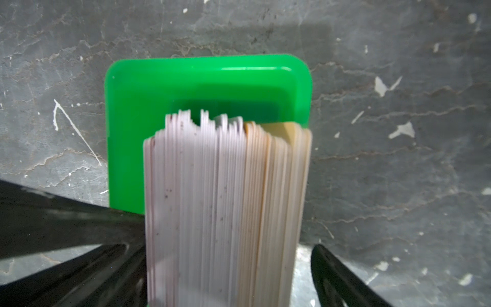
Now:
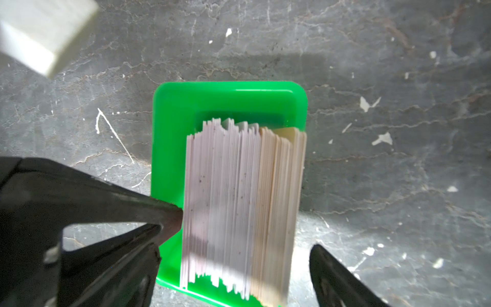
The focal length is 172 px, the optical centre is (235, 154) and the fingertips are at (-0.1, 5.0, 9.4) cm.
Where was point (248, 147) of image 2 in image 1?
[228, 151]
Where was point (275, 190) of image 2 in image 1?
[266, 212]
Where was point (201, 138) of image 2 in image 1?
[164, 139]
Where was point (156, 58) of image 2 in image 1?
[119, 34]
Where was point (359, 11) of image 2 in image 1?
out of view
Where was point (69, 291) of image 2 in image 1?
out of view
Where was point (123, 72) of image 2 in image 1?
[80, 53]
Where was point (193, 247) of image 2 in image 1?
[161, 281]
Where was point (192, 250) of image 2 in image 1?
[160, 285]
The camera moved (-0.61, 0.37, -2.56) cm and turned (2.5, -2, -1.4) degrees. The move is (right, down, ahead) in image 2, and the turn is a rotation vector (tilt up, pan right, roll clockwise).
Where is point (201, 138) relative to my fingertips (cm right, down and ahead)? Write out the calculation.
In image 1: (164, 139)
Lens distortion: small
Without the rotation = (164, 139) rotated by (-2.5, 2, 1.4) degrees = (171, 145)
Disparity in x = 171 − 201 = -30 px
Pixels from centre = 171 − 235 = -64 px
Depth = (focal length × move right − pixels from centre × move ahead) / disparity = (172 × (-0.61) − (-64) × (-2.56)) / (-30) = (-104.92 − 163.84) / (-30) = -268.76 / (-30) = 9.0 cm
Right of the camera ≈ -1.7 cm
Down from the camera ≈ -0.7 cm
Offset = (right, down, depth) − fingertips = (-1.7, -0.7, 9.0) − (-0.1, 5.0, 9.4) = (-1.6, -5.7, -0.4) cm
Between the fingers? no
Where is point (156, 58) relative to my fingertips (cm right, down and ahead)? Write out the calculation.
In image 1: (119, 34)
Lens distortion: small
Without the rotation = (119, 34) rotated by (-2.5, 2, 1.4) degrees = (133, 45)
Disparity in x = 133 − 156 = -23 px
Pixels from centre = 133 − 235 = -102 px
Depth = (focal length × move right − pixels from centre × move ahead) / disparity = (172 × (-0.61) − (-102) × (-2.56)) / (-23) = (-104.92 − 261.12) / (-23) = -366.04 / (-23) = 15.9 cm
Right of the camera ≈ -7.3 cm
Down from the camera ≈ -8.3 cm
Offset = (right, down, depth) − fingertips = (-7.3, -8.3, 15.9) − (-0.1, 5.0, 9.4) = (-7.2, -13.3, 6.5) cm
Between the fingers? no
